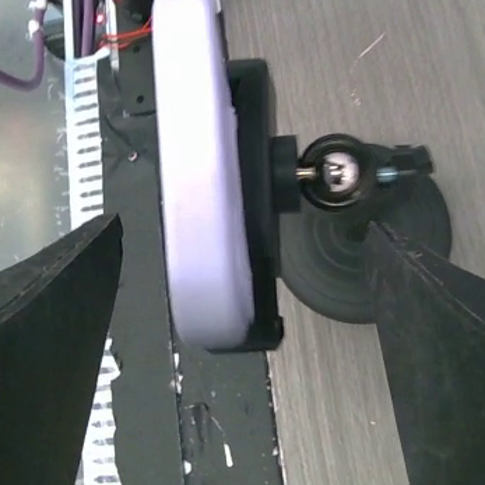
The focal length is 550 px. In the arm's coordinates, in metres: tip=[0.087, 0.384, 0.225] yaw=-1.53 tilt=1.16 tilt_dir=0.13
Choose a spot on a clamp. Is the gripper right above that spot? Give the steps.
Clamp: at (257, 197)
Where the gripper would land: (240, 231)
Error right in the image ≈ 0.003 m
Error up in the image ≈ 0.011 m
Image right, in the arm's axes = (cos(yaw), sin(yaw)) = (cos(-1.53), sin(-1.53)) = (0.041, -0.999)
Image up, in the arm's axes = (-sin(yaw), cos(yaw)) = (0.999, 0.041)
Move = error right · image right + error up · image up = 0.003 · (0.041, -0.999) + 0.011 · (0.999, 0.041) = (0.011, -0.003) m
New position = tip + move = (0.087, 0.384) + (0.011, -0.003) = (0.098, 0.381) m
Length of the move = √(0.011² + (-0.003)²) = 0.011 m
Lined up (within 0.02 m)? 0.011 < 0.02, so yes
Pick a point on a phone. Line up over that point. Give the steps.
Phone: at (206, 181)
Where the gripper would land: (240, 231)
Error right in the image ≈ 0.005 m, ignoring height (the point only appears left of the landing spot because of the viewpoint)
Error up in the image ≈ 0.001 m
Image right, in the arm's axes = (cos(yaw), sin(yaw)) = (cos(-1.53), sin(-1.53)) = (0.041, -0.999)
Image up, in the arm's axes = (-sin(yaw), cos(yaw)) = (0.999, 0.041)
Move = error right · image right + error up · image up = 0.005 · (0.041, -0.999) + 0.001 · (0.999, 0.041) = (0.001, -0.005) m
New position = tip + move = (0.087, 0.384) + (0.001, -0.005) = (0.088, 0.379) m
Length of the move = √(0.001² + (-0.005)²) = 0.005 m
Lined up before moving (within 0.02 m)? 0.005 < 0.02, so yes
